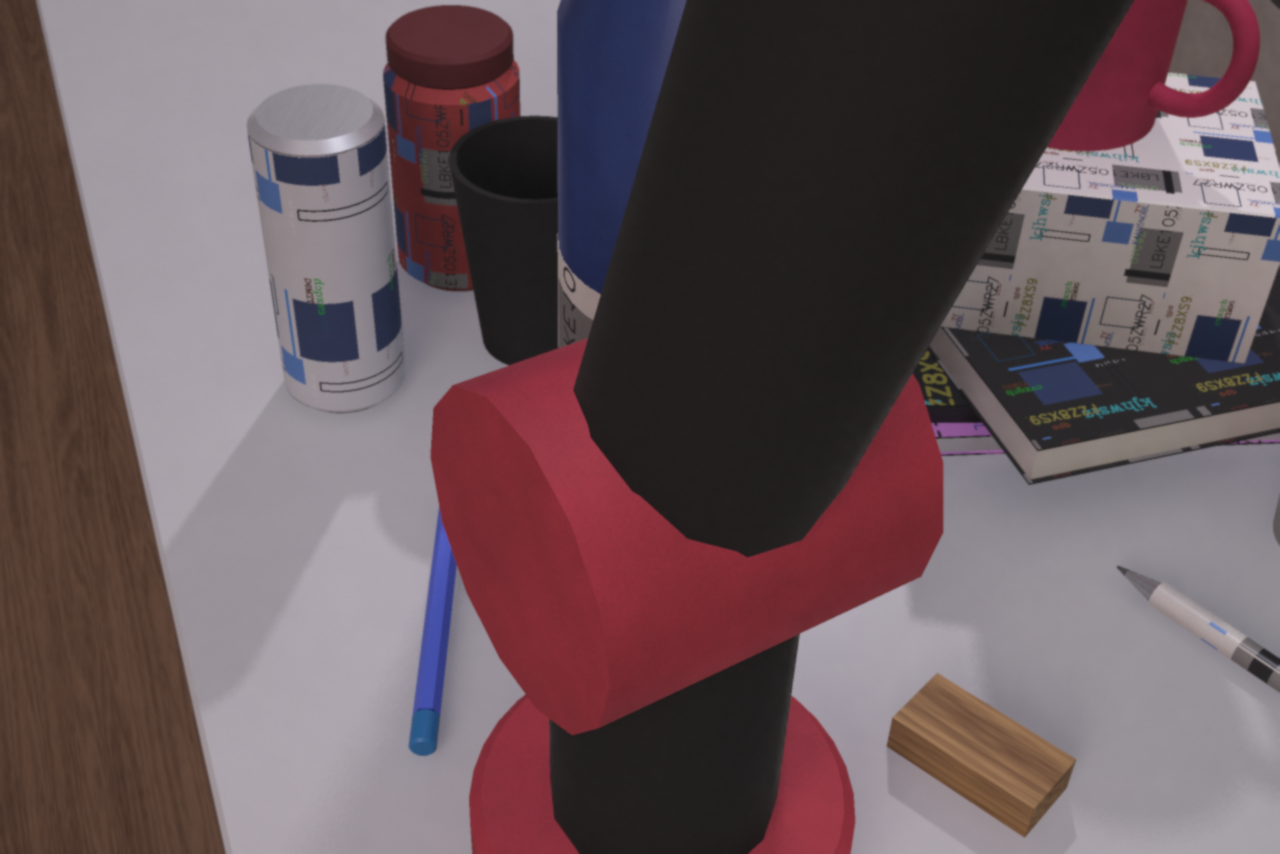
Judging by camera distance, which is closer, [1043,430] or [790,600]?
[790,600]

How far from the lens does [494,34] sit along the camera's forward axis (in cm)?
69.0

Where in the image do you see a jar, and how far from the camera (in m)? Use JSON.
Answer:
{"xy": [429, 114], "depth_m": 0.685}

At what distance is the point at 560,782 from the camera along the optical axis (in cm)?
46.4

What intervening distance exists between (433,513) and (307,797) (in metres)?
0.143

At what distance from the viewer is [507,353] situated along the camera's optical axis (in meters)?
0.704

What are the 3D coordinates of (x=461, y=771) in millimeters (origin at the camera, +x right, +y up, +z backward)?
(-61, -118, -536)

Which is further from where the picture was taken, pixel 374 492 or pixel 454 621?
pixel 374 492

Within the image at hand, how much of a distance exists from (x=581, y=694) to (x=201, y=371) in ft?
1.246

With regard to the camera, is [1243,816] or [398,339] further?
[398,339]

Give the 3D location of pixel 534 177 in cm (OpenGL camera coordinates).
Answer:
(-4.7, 11.2, -70.6)

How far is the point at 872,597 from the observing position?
40.9 centimetres

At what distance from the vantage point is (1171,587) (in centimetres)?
59.9

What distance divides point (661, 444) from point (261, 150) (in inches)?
12.64

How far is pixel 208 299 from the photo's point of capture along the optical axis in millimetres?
741

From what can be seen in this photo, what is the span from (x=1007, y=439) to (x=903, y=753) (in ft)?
0.511

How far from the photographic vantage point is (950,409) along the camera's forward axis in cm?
66.5

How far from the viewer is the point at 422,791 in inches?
20.85

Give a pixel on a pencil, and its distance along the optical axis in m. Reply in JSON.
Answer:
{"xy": [433, 647], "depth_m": 0.567}
